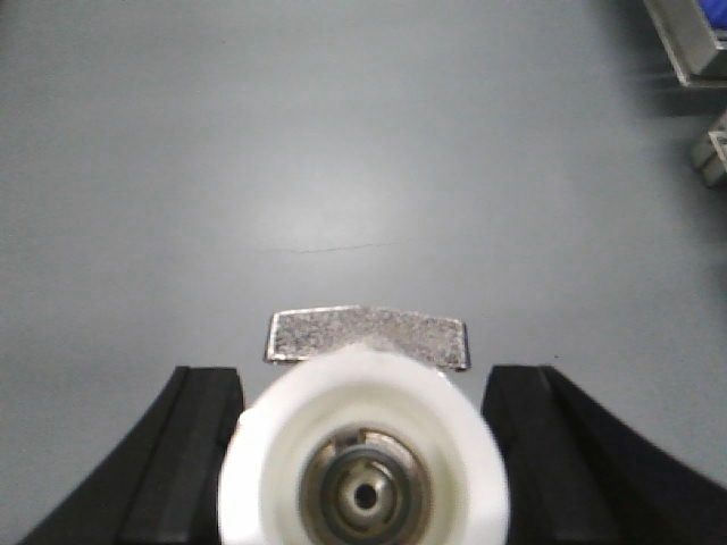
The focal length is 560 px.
From the viewpoint of this photo, the spot at pixel (578, 484) is 8.1 cm away.
From the viewpoint of this photo, the spot at pixel (403, 367) is 10.4 cm away.
From the viewpoint of this photo, the spot at pixel (434, 324) is 16.1 cm away.
From the viewpoint of this photo, the spot at pixel (348, 463) is 9.8 cm away.
From the viewpoint of this photo, the spot at pixel (432, 502) is 9.3 cm away.
